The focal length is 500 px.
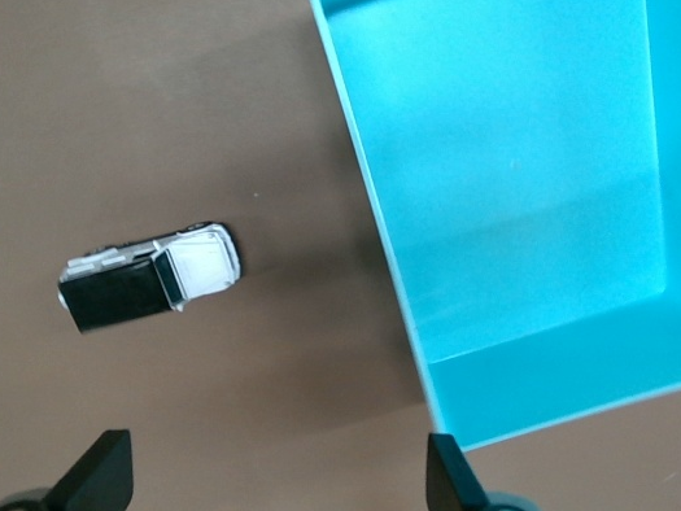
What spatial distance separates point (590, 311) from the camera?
0.441 meters

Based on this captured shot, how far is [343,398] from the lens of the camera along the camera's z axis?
45.0 centimetres

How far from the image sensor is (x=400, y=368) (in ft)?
1.458

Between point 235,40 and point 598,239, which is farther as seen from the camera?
point 598,239

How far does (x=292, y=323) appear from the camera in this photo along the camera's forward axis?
1.384 feet

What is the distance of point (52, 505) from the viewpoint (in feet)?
0.360

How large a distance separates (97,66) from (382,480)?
1.421 ft

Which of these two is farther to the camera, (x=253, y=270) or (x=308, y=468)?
(x=308, y=468)

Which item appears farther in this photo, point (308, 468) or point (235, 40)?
point (308, 468)

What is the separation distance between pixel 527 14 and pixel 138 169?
0.985ft

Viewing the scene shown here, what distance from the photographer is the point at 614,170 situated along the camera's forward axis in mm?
400

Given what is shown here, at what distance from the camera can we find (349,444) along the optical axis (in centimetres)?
46.7

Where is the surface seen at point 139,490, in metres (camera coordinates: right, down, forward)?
(-0.193, 0.226, 0.466)

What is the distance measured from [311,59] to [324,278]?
0.548 feet

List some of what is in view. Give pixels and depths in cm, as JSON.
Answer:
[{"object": "bin", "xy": [573, 398], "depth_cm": 36.2}]

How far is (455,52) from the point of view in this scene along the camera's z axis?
14.20 inches

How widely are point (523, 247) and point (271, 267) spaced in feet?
0.673

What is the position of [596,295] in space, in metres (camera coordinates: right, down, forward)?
(0.217, 0.034, 0.436)
